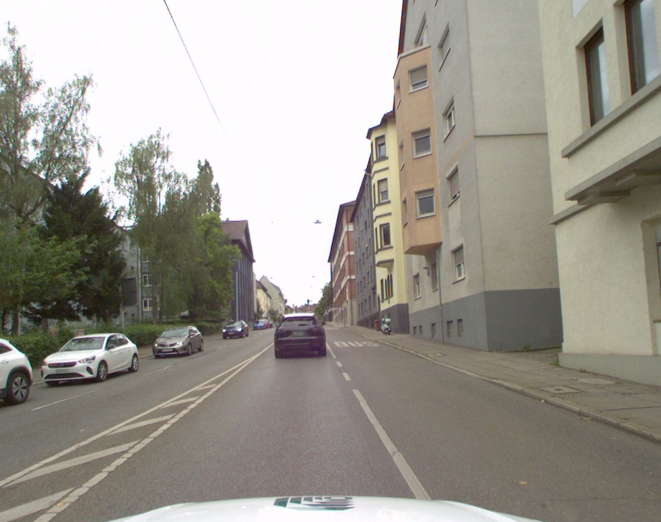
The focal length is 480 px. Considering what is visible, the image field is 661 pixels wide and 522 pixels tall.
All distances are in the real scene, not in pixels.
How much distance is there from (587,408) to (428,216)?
52.1 ft

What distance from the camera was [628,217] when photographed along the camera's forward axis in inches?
388

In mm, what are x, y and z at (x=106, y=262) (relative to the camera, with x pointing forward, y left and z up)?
(25383, 12130, -116)

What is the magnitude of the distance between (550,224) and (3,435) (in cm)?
1253

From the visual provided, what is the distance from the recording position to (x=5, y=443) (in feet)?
21.2

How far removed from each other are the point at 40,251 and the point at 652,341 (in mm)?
23839

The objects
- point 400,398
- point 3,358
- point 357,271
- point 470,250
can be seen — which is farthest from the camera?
point 357,271

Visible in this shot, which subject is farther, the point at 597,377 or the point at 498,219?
the point at 498,219

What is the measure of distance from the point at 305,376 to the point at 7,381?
6.88 meters

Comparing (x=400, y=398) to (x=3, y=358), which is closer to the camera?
(x=400, y=398)

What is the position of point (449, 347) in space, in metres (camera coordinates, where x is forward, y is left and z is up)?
(19.66, -4.79, -3.54)

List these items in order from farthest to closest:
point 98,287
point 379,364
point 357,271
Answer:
point 357,271, point 98,287, point 379,364

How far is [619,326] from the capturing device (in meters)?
10.0

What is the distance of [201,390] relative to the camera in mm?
10563

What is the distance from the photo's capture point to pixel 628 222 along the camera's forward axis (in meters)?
9.82

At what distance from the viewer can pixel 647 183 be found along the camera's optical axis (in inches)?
351

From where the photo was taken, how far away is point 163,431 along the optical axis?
261 inches

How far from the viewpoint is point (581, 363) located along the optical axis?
36.5ft

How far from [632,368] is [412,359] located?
8214 mm

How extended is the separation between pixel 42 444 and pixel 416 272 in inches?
912

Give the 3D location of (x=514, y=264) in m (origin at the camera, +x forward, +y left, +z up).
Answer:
(17.38, -6.39, -0.20)

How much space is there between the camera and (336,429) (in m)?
6.69

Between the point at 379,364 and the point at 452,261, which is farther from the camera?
the point at 452,261
